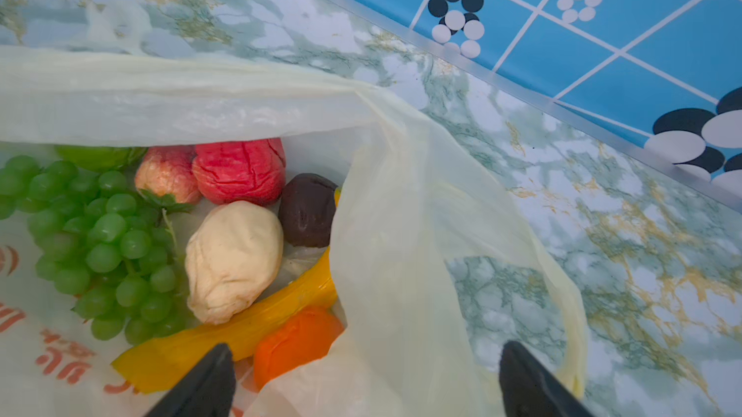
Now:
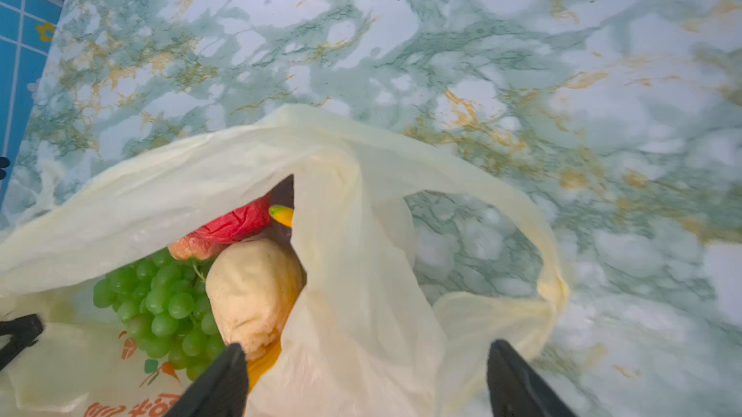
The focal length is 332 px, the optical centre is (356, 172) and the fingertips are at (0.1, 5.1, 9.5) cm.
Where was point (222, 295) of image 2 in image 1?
[224, 244]
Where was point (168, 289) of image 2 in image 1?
[125, 220]
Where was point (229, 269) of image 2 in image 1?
[238, 222]
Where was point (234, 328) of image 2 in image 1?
[219, 283]
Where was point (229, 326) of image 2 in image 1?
[213, 279]
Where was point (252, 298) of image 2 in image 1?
[255, 259]
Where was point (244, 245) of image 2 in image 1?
[255, 208]
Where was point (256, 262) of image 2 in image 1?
[266, 227]
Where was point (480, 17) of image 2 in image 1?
[469, 121]
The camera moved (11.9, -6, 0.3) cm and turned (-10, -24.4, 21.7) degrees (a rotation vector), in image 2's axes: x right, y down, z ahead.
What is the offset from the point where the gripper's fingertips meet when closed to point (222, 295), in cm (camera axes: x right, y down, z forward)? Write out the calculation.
Same point in image 1: (224, 244)
Lens distortion: small
Without the rotation = (224, 244) rotated by (10, 24.4, -21.7) degrees = (392, 197)
Shift in x = 392 − 222 = 170 px
Pixels from centre = 392 − 356 = 36 px
Depth = (focal length × move right − pixels from centre × move ahead) ÷ shift = (332 × 11.9 − 36 × 0.3) ÷ 170 = (3950.8 − 10.8) ÷ 170 = 3940 ÷ 170 = 23.2 cm
Right of the camera ≈ -9.4 cm
Down from the camera ≈ 8.0 cm
From the fingertips = (right, down, depth) − fingertips = (-9.4, 8.0, 23.2) − (0.1, 5.1, 9.5) = (-9.5, 2.9, 13.7) cm
Between the fingers? no
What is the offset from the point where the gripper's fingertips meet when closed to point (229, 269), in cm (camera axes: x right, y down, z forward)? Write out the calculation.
Same point in image 1: (238, 222)
Lens distortion: small
Without the rotation = (238, 222) rotated by (10, 24.4, -21.7) degrees = (396, 175)
Shift in x = 396 − 229 = 167 px
Pixels from centre = 396 − 356 = 40 px
Depth = (focal length × move right − pixels from centre × move ahead) ÷ shift = (332 × 11.9 − 40 × 0.3) ÷ 167 = (3950.8 − 12) ÷ 167 = 3938.8 ÷ 167 = 23.6 cm
Right of the camera ≈ -9.1 cm
Down from the camera ≈ 6.4 cm
From the fingertips = (right, down, depth) − fingertips = (-9.1, 6.4, 23.6) − (0.1, 5.1, 9.5) = (-9.2, 1.3, 14.1) cm
Between the fingers? no
